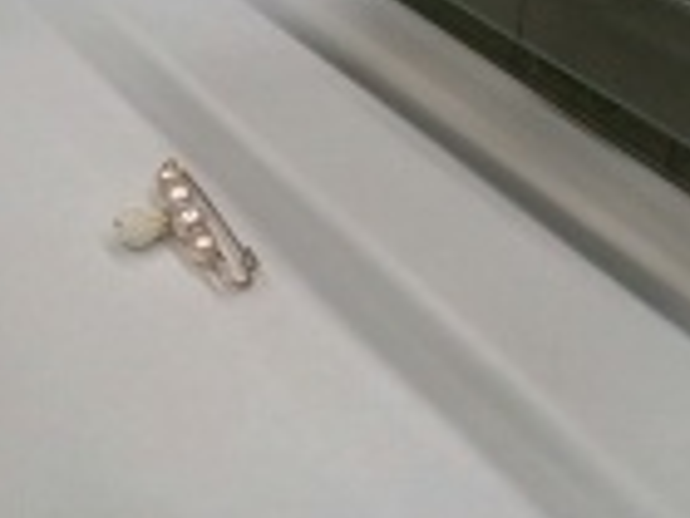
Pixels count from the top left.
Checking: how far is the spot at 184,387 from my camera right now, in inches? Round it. 10 inches
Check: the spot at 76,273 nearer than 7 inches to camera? No
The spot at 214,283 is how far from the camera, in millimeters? 277 millimeters
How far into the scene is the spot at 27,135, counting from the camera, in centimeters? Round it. 32 centimeters
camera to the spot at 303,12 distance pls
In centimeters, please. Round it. 40 centimeters
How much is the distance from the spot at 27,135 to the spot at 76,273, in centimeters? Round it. 7 centimeters
